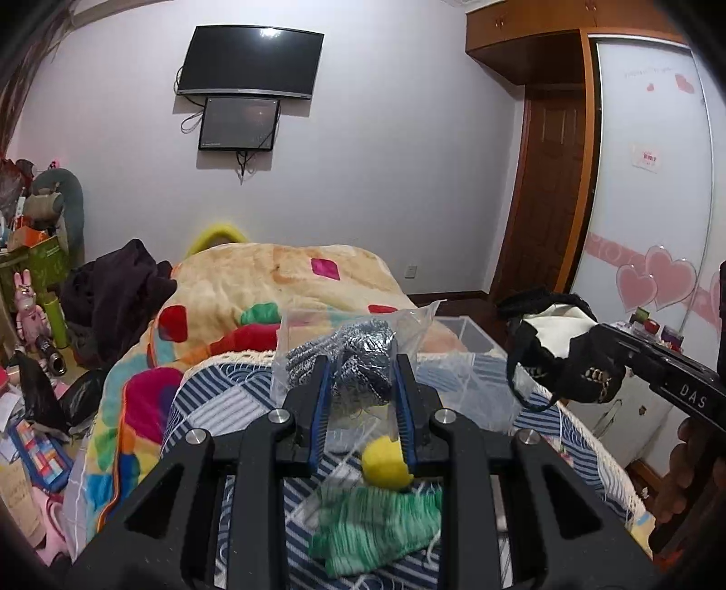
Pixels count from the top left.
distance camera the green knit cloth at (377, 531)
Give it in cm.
13.8 centimeters
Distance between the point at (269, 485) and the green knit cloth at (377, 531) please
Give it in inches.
5.9 inches
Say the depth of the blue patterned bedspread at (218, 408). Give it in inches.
9.5 inches
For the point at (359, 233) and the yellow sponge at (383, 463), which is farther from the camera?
The point at (359, 233)
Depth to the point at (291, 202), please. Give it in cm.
143.5 centimeters
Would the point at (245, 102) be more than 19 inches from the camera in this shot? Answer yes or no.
Yes
